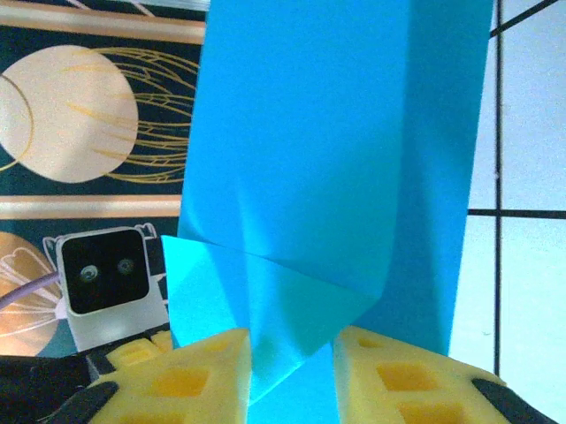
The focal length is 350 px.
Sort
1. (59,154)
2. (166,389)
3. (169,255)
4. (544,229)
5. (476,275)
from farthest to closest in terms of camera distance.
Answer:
(59,154)
(476,275)
(544,229)
(169,255)
(166,389)

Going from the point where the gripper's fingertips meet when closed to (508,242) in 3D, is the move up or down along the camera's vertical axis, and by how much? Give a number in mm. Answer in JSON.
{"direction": "up", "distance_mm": 20}

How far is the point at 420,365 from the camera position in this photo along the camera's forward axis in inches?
2.71

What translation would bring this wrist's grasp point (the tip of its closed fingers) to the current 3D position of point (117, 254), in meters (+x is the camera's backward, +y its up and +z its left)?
(-0.105, 0.012, 0.096)

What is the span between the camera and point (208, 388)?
6.2cm

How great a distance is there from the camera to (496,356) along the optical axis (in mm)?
197

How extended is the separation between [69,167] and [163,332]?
0.605 metres

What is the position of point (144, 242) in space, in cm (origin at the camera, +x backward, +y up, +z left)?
(-20.6, -1.6, 8.2)

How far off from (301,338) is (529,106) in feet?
0.557

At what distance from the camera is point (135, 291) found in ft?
0.664

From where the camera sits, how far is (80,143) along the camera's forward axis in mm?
662

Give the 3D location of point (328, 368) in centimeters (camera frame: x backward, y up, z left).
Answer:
(-8.9, -3.9, -1.2)

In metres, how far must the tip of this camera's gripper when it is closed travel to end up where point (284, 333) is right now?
0.005

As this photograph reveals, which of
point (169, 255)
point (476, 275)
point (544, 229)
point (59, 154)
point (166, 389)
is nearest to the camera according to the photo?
point (166, 389)

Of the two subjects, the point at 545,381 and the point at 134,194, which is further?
the point at 134,194

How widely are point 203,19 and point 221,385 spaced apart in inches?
31.04

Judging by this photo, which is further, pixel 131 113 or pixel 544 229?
pixel 131 113

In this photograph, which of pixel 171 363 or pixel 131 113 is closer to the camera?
pixel 171 363

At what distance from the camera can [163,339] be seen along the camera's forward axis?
17.2 centimetres

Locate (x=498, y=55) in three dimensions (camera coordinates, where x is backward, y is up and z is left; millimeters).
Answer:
(-191, 89, -119)

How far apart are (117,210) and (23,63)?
314mm

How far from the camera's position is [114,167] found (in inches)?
26.68

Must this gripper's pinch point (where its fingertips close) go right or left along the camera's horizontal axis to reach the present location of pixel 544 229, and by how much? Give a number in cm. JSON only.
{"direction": "right", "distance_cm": 12.5}

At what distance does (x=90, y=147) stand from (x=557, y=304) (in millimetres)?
730

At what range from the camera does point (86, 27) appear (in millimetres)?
657

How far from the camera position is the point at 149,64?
2.253ft

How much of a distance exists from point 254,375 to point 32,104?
75.6 centimetres
